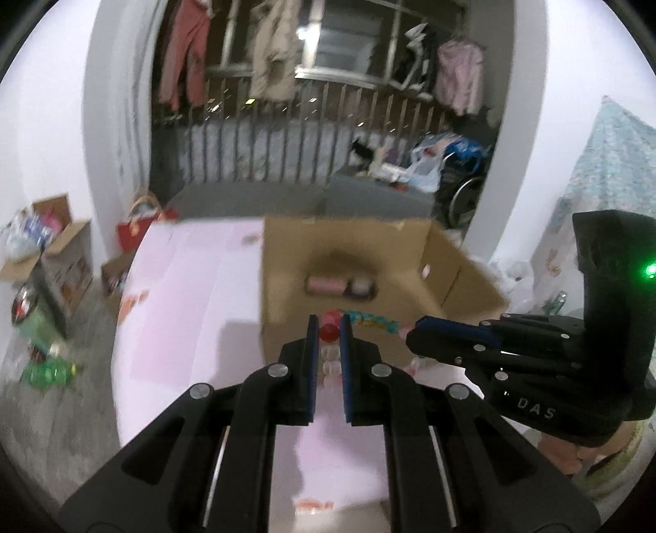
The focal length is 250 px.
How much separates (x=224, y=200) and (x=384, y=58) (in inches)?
81.23

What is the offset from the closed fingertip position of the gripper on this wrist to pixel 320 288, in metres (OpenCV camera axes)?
(-0.016, 0.009, 0.281)

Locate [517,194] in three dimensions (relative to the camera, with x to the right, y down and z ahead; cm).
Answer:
(101.9, -36.1, 105.7)

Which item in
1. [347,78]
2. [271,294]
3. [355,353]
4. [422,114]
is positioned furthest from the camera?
[422,114]

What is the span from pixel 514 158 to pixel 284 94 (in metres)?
1.531

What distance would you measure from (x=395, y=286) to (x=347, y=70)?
2.379 m

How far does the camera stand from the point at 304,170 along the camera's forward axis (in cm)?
230.0

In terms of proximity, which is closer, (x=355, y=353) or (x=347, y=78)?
(x=355, y=353)

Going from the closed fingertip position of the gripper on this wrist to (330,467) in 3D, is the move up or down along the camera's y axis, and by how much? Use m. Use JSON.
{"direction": "down", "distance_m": 0.174}

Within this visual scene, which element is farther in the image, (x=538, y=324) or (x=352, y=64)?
(x=352, y=64)

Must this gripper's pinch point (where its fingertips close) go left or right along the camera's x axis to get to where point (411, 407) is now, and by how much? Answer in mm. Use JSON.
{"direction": "right", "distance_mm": 24}

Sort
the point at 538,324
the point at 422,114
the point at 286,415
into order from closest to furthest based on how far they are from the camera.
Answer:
the point at 286,415 < the point at 538,324 < the point at 422,114

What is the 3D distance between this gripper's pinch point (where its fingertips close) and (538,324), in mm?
152

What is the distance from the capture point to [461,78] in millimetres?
1457

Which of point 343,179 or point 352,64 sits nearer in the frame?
point 343,179

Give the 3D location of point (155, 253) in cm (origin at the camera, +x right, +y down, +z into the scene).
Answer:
(-36.8, -1.7, 44.1)

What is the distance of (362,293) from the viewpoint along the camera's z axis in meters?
0.400

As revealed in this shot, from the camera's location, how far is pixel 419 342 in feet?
0.487

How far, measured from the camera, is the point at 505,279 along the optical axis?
1.162 m

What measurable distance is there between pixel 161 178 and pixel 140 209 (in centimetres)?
102.7

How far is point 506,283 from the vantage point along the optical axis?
45.22 inches

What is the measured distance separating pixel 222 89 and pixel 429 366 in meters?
2.380

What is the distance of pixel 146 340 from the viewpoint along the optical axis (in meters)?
0.278

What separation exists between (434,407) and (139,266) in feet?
1.779

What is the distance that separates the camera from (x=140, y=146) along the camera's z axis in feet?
3.000

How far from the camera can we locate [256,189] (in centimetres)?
208.3

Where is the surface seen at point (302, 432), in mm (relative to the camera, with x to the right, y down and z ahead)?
(-29, 183, 224)
